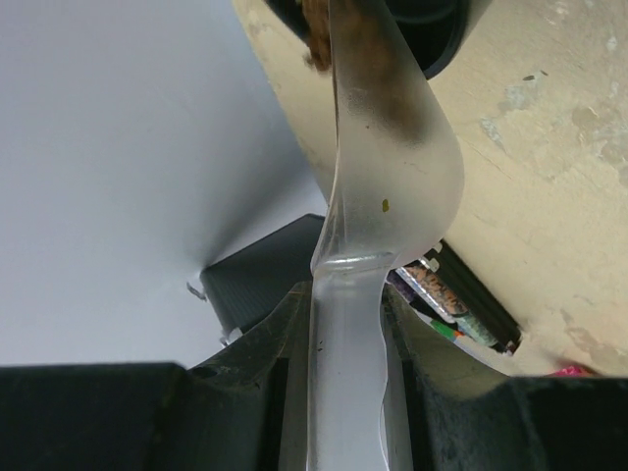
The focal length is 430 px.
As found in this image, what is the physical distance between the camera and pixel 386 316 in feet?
0.377

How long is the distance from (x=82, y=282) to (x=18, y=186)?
149 millimetres

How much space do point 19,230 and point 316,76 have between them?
291mm

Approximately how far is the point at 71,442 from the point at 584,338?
18.79 inches

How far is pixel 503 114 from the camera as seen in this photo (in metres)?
0.230

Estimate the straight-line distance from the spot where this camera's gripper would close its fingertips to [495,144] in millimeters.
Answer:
173

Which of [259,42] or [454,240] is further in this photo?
[454,240]

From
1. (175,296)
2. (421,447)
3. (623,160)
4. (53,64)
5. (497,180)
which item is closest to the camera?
(421,447)

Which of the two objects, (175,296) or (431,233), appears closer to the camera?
(431,233)

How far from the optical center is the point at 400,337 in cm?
9.4

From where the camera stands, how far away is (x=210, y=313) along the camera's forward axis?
2.420 feet

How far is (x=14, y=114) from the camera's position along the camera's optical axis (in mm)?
331

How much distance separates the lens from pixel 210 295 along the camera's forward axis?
1.830 ft

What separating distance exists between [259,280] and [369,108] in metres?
0.413

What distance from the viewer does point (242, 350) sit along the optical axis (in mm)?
88

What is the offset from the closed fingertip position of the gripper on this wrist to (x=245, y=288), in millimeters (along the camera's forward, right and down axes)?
(355, -89, 34)

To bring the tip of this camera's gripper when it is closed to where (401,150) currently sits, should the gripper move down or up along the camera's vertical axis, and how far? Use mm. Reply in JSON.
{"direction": "up", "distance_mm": 52}

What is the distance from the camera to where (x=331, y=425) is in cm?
11.1

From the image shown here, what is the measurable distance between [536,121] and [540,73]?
33mm

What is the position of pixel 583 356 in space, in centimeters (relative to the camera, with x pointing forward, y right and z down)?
(44.5, 30.0, 13.5)

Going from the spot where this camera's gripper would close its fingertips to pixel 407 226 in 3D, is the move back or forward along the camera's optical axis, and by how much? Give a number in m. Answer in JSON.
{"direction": "back", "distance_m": 0.026}

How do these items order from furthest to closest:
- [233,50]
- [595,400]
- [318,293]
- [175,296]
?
1. [175,296]
2. [233,50]
3. [318,293]
4. [595,400]

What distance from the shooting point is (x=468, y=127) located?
26.5 centimetres

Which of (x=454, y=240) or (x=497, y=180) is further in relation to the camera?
(x=454, y=240)

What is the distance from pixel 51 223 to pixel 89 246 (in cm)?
5.6

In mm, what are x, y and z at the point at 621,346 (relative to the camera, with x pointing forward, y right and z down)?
(357, 278, 101)

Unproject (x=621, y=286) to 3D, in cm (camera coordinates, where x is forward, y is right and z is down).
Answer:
(28.1, 21.8, 3.6)
